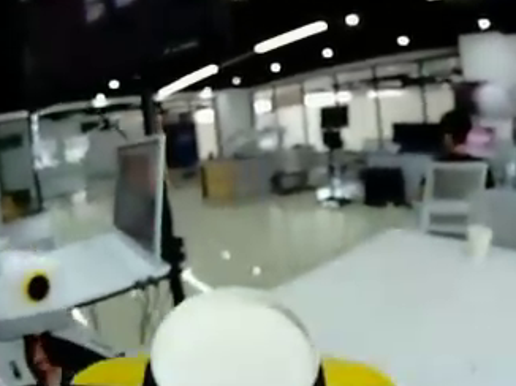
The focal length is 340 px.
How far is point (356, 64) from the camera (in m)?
4.77
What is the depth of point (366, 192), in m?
4.40
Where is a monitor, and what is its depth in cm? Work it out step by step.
Pixel: (141, 158)
Endpoints: (136, 243), (142, 142)
Apparent size = √((142 - 136)² + (243 - 142)²) = 101 px
Real size ≈ 21.2 cm
Distance = focal length × real size / apparent size = 340 × 21.2 / 101 = 71.4 cm
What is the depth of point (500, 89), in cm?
208.9
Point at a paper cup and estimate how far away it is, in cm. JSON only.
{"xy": [233, 356], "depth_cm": 9.5}
